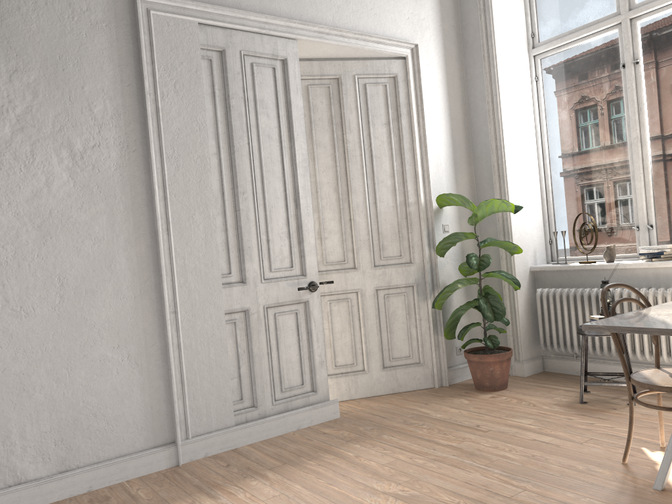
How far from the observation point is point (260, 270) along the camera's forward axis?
4.04 meters

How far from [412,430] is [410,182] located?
2080 mm

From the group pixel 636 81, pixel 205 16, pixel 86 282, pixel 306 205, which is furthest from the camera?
pixel 636 81

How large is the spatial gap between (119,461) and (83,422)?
0.32m

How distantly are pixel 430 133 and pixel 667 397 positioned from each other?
2725 mm

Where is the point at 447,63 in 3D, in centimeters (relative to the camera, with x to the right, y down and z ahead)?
(100, -173, 521)

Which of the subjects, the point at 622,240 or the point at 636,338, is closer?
the point at 636,338

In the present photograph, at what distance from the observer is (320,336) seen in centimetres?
431

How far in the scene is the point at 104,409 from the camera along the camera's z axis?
11.1 feet

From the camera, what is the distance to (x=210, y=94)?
3910 mm

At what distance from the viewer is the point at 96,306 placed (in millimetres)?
3385

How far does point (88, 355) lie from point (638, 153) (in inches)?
167

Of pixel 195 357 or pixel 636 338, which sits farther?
pixel 636 338

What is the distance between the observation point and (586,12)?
489 cm

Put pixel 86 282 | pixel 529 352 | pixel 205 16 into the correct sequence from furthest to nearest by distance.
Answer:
1. pixel 529 352
2. pixel 205 16
3. pixel 86 282

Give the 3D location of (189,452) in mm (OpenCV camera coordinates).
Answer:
(-913, 1223, 3640)

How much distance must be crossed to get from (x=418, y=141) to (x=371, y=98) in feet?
1.76

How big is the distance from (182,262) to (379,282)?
1778 millimetres

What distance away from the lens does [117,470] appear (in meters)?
3.39

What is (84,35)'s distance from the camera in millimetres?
3415

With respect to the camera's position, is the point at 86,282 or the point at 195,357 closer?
the point at 86,282

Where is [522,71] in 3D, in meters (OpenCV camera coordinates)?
(1.68, -1.67, 5.24)

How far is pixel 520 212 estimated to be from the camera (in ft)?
16.8
